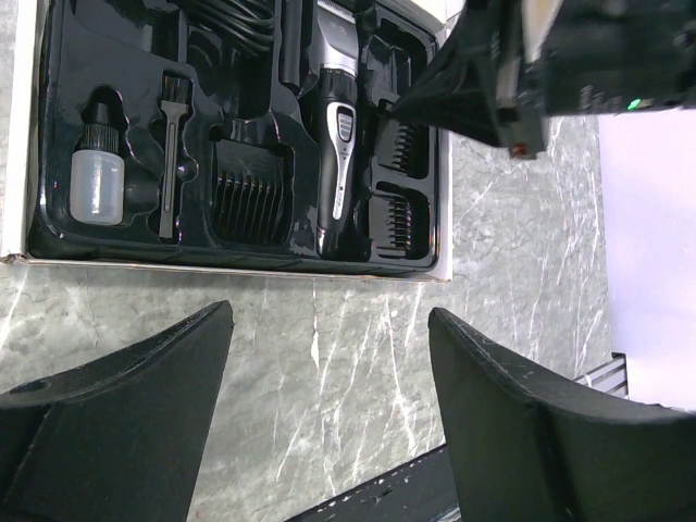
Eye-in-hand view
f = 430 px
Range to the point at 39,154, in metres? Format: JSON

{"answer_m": 0.171}

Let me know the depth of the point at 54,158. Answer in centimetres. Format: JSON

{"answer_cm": 17.6}

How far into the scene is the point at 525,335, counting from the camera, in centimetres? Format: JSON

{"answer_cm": 52.0}

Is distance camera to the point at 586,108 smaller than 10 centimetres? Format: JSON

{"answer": false}

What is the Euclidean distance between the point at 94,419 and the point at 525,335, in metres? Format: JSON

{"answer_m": 0.525}

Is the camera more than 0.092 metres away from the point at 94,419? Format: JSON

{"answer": false}

